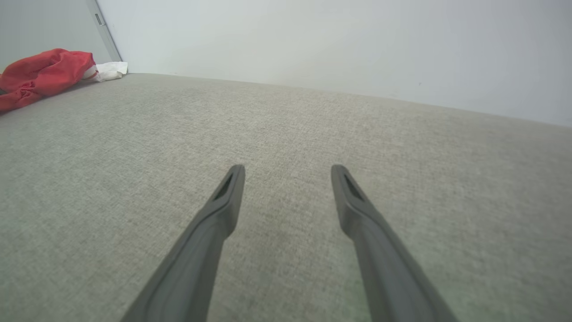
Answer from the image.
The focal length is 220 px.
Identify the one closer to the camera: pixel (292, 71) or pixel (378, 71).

pixel (378, 71)

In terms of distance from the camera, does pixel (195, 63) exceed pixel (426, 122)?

Yes

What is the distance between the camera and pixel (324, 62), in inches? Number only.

17.8

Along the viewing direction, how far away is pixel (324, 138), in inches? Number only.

6.8

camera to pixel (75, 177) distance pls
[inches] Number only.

5.8

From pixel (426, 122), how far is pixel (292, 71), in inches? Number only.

14.3

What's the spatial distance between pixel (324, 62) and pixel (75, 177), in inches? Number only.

17.3

